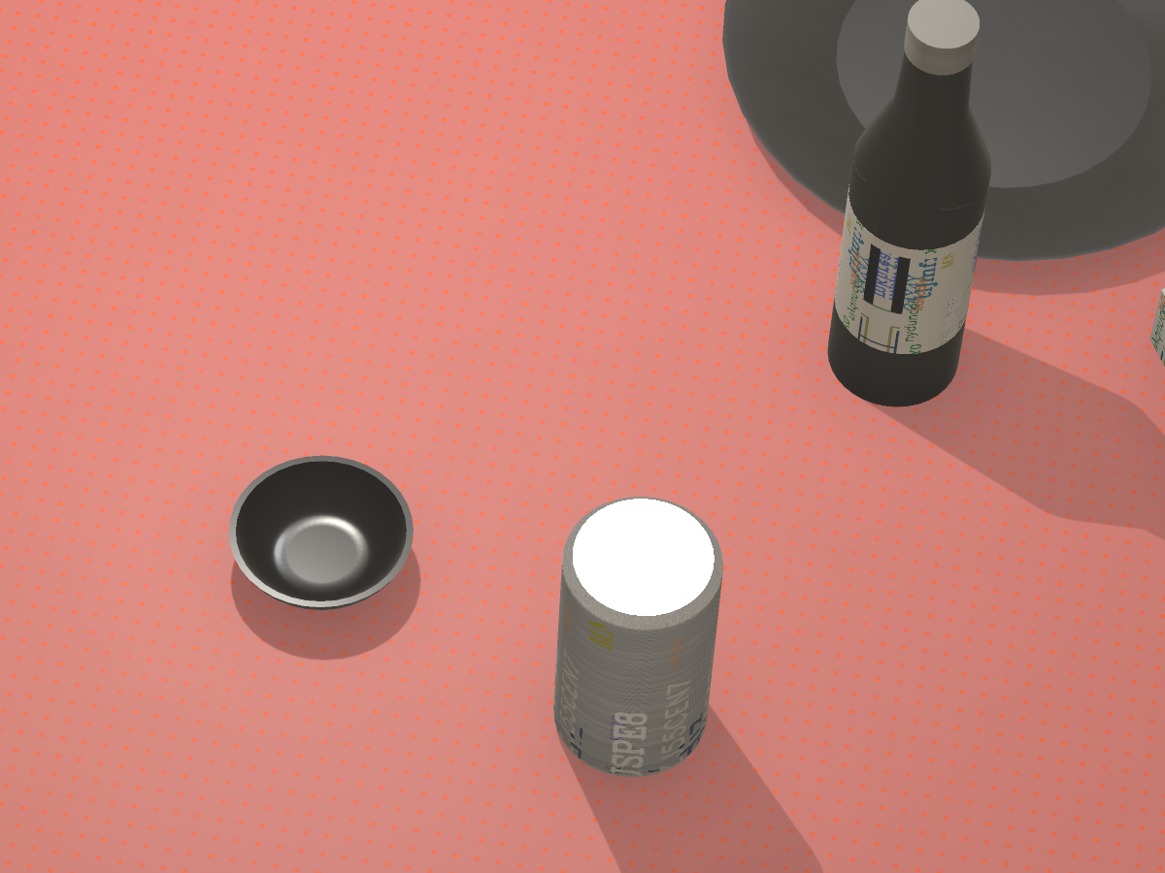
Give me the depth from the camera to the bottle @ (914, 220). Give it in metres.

About 1.98 m

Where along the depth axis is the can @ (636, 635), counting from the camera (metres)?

About 1.88 m

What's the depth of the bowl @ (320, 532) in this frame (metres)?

About 2.04 m

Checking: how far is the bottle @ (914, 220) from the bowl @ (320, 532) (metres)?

About 0.30 m

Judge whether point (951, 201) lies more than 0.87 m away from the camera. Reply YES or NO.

YES

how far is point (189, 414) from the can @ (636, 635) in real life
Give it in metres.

About 0.29 m

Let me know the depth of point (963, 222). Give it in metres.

About 1.99 m

